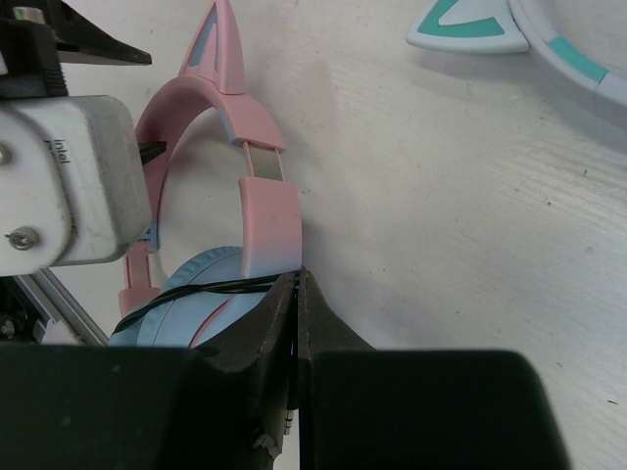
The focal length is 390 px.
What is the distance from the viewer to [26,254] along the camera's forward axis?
13.2 cm

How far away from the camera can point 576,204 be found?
157 millimetres

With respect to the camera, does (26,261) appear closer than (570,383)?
Yes

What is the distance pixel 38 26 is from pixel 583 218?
216mm

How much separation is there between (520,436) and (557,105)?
0.172m

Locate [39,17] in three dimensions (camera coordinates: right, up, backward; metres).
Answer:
(-0.096, 0.078, -0.132)

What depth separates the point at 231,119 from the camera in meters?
0.170

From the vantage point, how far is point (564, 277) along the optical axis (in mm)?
160

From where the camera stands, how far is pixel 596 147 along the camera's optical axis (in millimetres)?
153

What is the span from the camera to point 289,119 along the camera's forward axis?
0.228 m

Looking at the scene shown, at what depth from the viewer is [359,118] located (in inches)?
8.10

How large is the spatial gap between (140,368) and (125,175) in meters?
0.128

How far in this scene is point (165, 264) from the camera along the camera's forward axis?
0.289 meters

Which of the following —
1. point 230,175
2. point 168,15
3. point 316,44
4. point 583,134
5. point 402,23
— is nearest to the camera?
point 583,134

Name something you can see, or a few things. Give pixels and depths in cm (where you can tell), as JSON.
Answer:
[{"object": "blue ear cup", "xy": [181, 269]}, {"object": "thin black cable", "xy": [196, 291]}, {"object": "headband", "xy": [269, 215], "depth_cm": 16.1}]

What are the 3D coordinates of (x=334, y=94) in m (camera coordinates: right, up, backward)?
(0.011, 0.081, -0.213)

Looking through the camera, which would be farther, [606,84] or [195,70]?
[195,70]

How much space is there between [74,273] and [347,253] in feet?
0.929
